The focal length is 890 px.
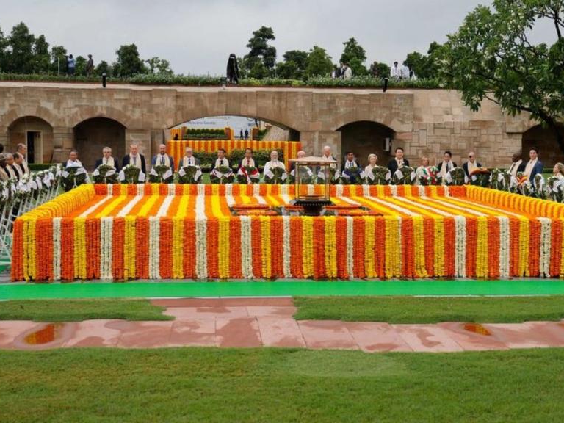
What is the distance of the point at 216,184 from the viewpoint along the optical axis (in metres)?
17.1

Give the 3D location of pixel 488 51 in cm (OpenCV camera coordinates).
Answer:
(454, -351, 1946)

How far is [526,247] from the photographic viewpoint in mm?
11089

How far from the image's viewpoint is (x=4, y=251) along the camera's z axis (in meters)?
12.7

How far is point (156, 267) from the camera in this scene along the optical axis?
35.0ft

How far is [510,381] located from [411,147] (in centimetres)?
2770

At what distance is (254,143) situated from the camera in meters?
34.5

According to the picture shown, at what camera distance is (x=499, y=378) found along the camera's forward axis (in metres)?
6.06

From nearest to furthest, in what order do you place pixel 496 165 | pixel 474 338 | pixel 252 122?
pixel 474 338
pixel 496 165
pixel 252 122

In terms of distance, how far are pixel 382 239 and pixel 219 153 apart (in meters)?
8.41

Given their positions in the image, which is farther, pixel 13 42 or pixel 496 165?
pixel 13 42

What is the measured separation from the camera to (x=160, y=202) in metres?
14.2

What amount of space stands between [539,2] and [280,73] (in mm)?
36622

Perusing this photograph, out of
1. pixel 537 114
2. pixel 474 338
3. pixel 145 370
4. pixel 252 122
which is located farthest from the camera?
pixel 252 122

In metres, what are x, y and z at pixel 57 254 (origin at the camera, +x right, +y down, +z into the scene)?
(-2.60, 0.50, 10.48)

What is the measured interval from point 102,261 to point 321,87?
2519 centimetres

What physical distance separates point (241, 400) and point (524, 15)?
50.7 ft

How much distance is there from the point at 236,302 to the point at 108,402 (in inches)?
139

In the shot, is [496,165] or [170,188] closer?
[170,188]

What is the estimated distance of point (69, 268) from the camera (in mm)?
10507

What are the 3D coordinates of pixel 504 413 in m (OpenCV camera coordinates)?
(1.35, 1.23, 5.36)

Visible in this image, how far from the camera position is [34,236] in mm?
10373

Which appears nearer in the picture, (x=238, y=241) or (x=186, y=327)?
(x=186, y=327)
